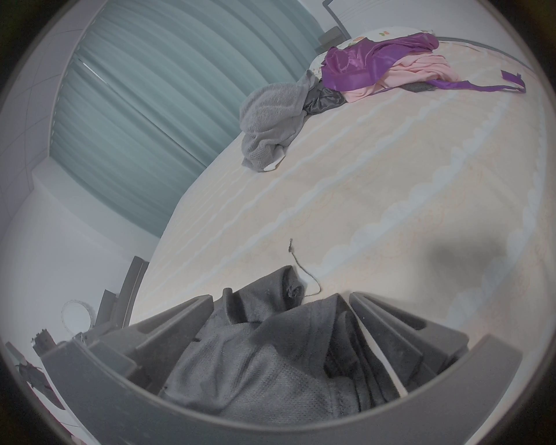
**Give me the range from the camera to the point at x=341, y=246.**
About 11.2 centimetres.

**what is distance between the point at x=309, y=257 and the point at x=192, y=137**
The distance is about 160.4 centimetres.

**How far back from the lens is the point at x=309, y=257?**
The camera is 12.5 centimetres from the point at x=309, y=257.

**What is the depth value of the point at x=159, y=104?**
The point at x=159, y=104 sits about 90.1 centimetres away.

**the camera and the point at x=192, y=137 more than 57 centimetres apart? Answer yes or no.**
yes

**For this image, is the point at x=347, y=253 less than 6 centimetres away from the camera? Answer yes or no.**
no

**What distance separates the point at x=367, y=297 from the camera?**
Close to 7.7 centimetres.

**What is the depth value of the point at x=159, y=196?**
The camera is 156.6 centimetres from the point at x=159, y=196.

